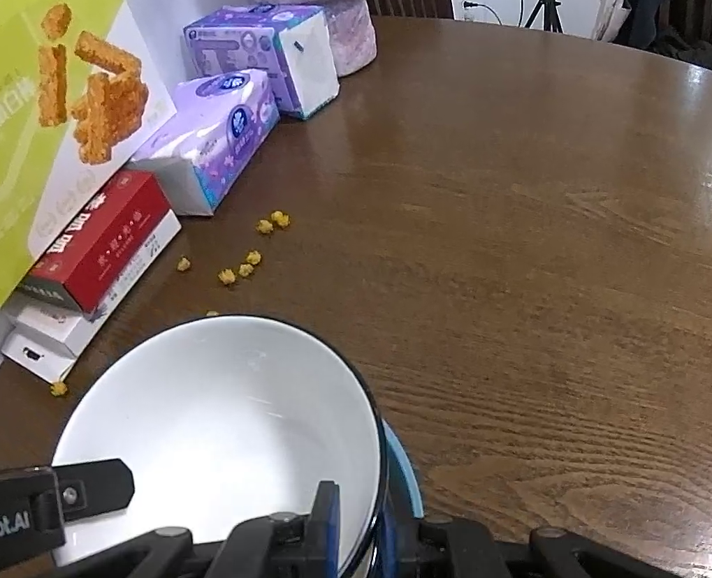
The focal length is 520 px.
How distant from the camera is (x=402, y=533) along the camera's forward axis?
10.0 centimetres

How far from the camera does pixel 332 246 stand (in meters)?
0.36

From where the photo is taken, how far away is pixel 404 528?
4.05 inches

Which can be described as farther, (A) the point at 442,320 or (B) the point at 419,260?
(B) the point at 419,260

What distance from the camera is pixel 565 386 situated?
0.878 ft

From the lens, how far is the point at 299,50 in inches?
17.23

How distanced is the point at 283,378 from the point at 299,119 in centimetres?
37.5

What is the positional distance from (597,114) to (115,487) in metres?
0.49

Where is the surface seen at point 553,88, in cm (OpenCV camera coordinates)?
(19.8, -21.2, 48.0)

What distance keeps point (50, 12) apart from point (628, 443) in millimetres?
436

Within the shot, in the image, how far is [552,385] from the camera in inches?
10.59

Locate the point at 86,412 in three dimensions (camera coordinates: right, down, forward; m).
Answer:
(-0.093, 0.040, 0.159)

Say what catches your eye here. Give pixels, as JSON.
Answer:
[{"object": "blue bowl", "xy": [404, 476]}]

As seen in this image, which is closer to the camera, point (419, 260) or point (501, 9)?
point (419, 260)

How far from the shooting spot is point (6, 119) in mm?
264

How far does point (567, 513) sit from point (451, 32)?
57.8 centimetres

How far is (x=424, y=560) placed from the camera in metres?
0.09

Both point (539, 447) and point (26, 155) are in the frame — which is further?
point (26, 155)
